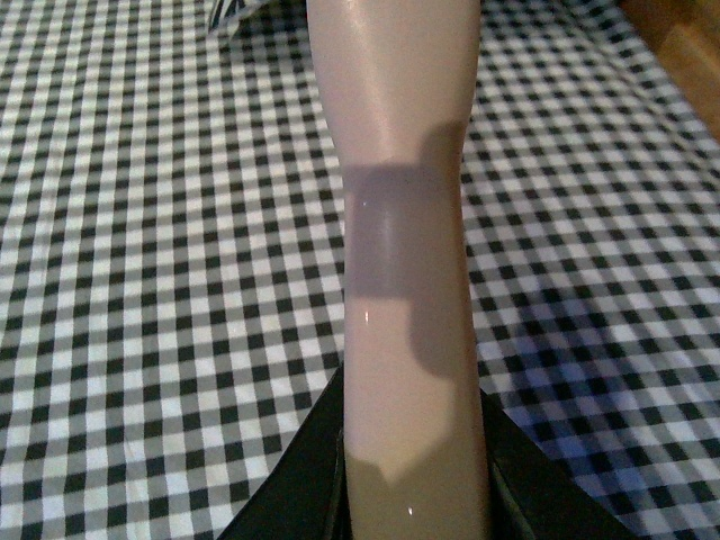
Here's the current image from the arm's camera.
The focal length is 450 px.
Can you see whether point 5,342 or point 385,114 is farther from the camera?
Point 5,342.
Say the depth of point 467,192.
13.1 inches.
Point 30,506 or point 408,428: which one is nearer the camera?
Point 408,428.
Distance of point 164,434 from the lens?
9.7 inches.
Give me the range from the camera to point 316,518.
2.3 inches.
